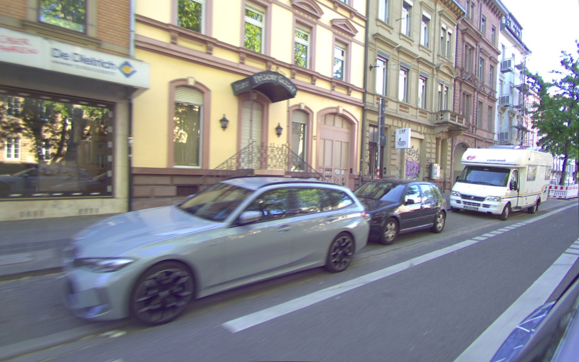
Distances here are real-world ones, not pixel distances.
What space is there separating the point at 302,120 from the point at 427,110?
1072 centimetres

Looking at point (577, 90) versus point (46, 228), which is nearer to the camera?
point (46, 228)

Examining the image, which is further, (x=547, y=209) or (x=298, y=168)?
(x=547, y=209)

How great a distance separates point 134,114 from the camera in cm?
879

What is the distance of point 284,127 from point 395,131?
26.4 feet

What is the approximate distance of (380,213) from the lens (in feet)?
21.3

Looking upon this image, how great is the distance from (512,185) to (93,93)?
14.4 m

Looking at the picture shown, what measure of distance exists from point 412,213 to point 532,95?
4011 cm

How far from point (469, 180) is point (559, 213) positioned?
4.69 metres

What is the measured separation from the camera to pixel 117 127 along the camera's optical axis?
8.51 m

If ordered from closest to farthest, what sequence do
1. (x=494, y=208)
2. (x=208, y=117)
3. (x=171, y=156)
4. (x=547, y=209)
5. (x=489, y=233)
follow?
(x=489, y=233)
(x=171, y=156)
(x=208, y=117)
(x=494, y=208)
(x=547, y=209)

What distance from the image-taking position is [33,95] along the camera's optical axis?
730 centimetres

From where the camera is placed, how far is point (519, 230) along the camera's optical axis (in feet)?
28.7

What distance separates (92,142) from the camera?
26.9ft

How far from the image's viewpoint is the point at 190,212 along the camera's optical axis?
3873 mm

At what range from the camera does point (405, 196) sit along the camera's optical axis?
23.2ft

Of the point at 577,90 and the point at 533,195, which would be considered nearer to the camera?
the point at 533,195

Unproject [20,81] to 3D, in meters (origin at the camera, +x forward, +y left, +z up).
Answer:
(7.14, 6.33, 2.19)

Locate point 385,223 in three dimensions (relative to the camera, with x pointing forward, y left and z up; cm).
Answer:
(655, -219, -96)

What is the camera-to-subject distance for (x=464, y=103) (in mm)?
23048

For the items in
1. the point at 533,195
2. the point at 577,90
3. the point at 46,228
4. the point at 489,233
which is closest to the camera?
the point at 46,228

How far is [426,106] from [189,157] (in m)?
16.2

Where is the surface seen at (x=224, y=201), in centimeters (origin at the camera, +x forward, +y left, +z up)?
(518, 106, -41)
